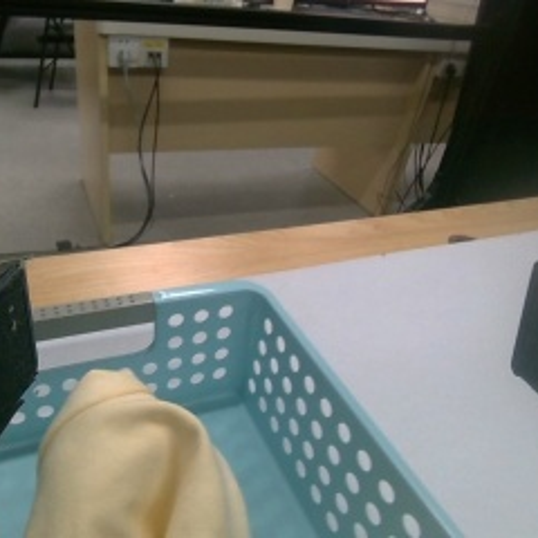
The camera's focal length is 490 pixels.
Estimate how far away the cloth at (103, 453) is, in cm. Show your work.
True size ≈ 6.3 cm
Edge pixels: (39, 453), (220, 453)
Size in the image = 220 - 39 = 181 px
Distance from the camera = focal length * true size / size in the image = 490 * 6.3 / 181 = 17.1 cm
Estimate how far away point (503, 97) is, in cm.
134.2
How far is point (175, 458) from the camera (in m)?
0.171
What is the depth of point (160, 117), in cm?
152.6
